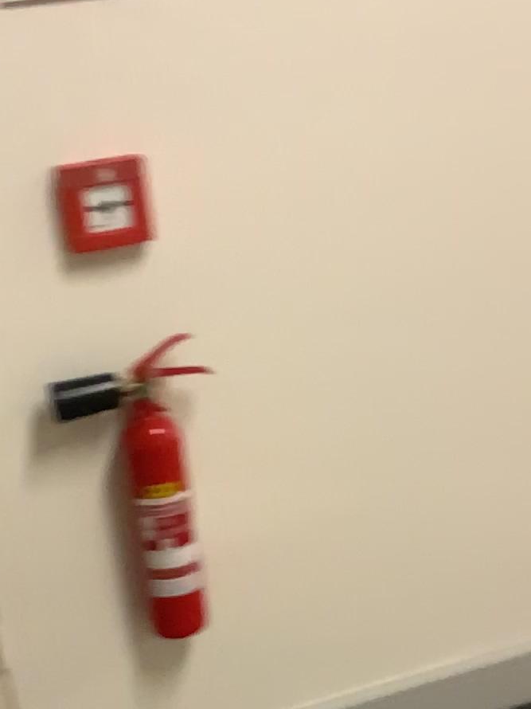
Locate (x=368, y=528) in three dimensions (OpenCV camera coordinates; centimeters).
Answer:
(19, 33, 238)

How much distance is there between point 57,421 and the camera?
2.12 meters

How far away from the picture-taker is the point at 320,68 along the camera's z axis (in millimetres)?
2150

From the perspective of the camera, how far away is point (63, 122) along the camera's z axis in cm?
202

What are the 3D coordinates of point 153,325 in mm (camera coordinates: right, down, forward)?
(-189, -48, 2148)

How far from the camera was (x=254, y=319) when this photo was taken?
7.25ft

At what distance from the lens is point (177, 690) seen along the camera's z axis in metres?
2.31

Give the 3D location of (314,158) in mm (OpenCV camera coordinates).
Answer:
(81, -327, 2184)

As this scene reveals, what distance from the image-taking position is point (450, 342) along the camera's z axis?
2354mm

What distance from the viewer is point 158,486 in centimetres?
213

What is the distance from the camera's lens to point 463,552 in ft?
8.09

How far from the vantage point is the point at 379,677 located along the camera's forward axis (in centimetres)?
246
